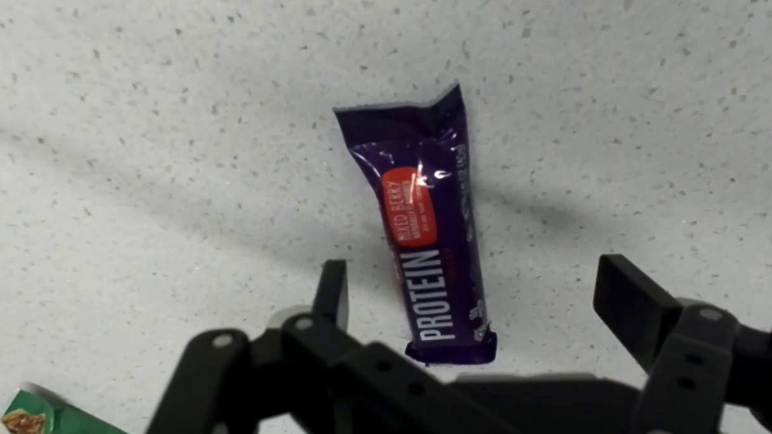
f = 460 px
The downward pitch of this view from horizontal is 57°.
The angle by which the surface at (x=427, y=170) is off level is 8°.
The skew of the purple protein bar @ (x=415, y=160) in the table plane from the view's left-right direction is 77°.
